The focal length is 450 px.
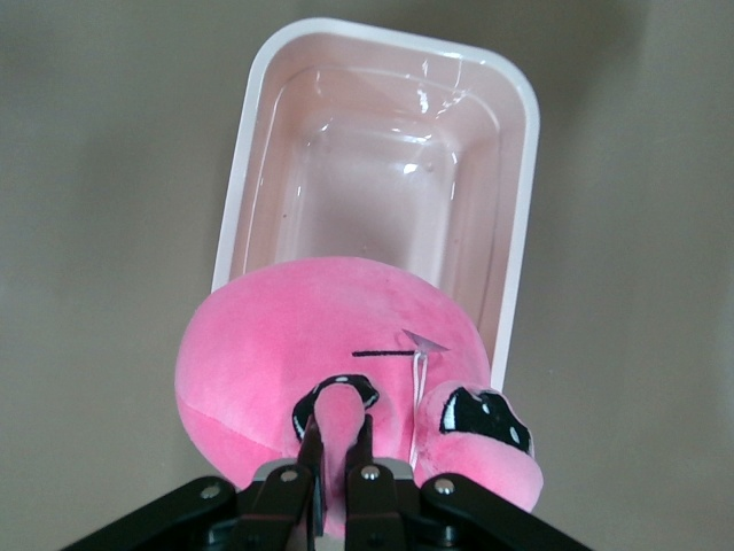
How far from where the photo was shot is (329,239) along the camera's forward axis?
18.70 inches

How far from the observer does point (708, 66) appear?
51.3cm

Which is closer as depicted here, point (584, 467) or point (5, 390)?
point (5, 390)

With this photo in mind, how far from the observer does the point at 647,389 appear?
512 mm

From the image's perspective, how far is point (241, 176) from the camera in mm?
326

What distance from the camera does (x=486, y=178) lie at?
1.350ft

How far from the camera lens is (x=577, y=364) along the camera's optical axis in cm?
50.6

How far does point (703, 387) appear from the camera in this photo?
0.516 m

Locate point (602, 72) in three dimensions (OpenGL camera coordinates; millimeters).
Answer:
(267, 234, -503)

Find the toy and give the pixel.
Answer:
(344, 367)

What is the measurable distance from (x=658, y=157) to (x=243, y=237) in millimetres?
475

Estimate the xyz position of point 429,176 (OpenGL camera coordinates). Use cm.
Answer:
(6.5, 11.0, -48.1)

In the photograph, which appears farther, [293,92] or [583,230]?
[583,230]

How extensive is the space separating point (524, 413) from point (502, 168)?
28.5cm

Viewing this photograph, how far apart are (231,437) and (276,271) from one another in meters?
0.083

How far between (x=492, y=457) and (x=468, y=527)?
2.48 inches

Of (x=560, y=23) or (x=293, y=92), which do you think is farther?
(x=560, y=23)

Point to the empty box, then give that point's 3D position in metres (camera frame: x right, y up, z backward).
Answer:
(390,172), at (0.022, 0.113, -0.479)

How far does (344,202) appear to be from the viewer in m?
0.476
